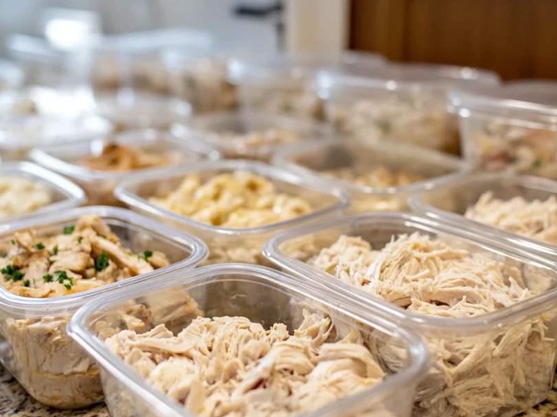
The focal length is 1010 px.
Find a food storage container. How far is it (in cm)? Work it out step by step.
Pixel: (456, 345)
Endpoints: (304, 227), (549, 384)
Apparent span = √((549 − 304)² + (384 − 227)²) = 291 px
Physical span ≈ 14.8 cm
Distance = focal length × physical span ÷ apparent span = 1010 × 14.8 ÷ 291 = 51.4 cm
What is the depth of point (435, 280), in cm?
54.0
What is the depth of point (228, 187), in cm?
70.0
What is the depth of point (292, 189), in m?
0.73
